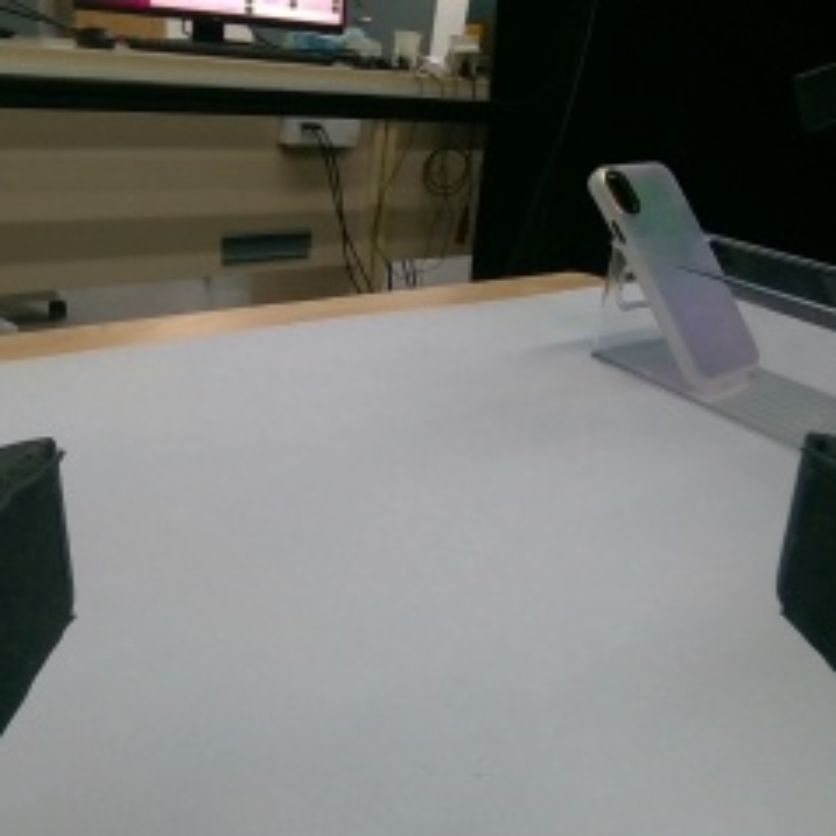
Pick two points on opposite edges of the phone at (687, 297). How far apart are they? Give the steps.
Physical span ≈ 15.2 cm
Edges: (621, 164), (732, 386)
Span in pixels = √((732 − 621)² + (386 − 164)²) = 248 px
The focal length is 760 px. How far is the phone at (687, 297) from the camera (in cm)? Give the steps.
Distance = focal length × physical span / span in pixels = 760 × 15.2 / 248 = 46.6 cm
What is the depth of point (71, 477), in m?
0.306
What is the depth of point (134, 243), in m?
1.462
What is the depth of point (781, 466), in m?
0.367
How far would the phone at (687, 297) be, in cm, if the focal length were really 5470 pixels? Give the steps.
Distance = focal length × physical span / span in pixels = 5470 × 15.2 / 248 = 335.3 cm
